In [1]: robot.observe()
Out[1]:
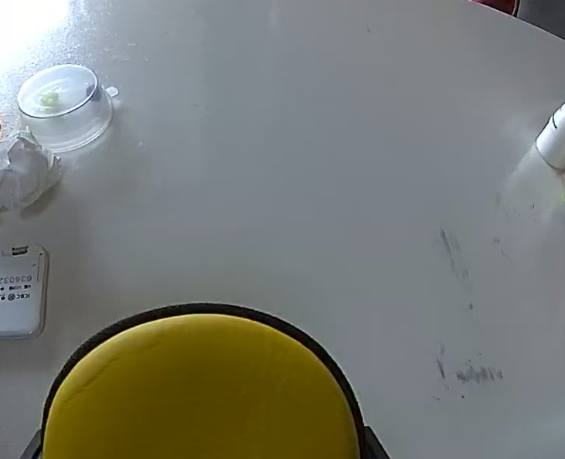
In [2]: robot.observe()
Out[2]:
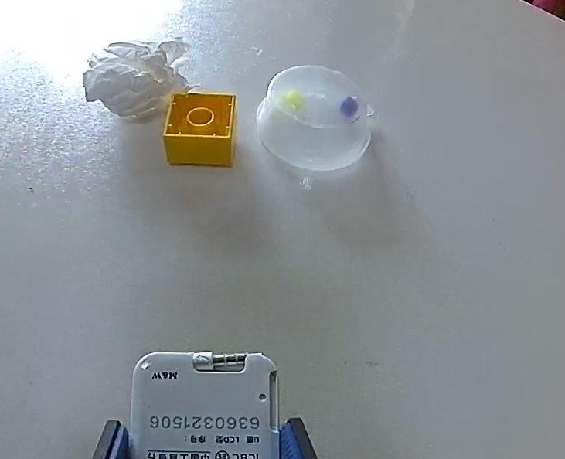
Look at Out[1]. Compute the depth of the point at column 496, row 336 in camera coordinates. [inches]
From the lens, the point at column 496, row 336 is about 9.1 inches away.
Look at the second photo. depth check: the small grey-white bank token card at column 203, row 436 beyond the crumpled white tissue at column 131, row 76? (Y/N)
N
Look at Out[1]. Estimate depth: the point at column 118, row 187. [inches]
Along the camera's viewing axis, the point at column 118, row 187 is 9.6 inches out.
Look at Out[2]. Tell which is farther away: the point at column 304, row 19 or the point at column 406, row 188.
In terms of distance to the camera, between the point at column 304, row 19 and the point at column 406, row 188 the larger belongs to the point at column 304, row 19.
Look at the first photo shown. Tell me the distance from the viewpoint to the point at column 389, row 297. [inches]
Looking through the camera, the point at column 389, row 297 is about 9.2 inches away.
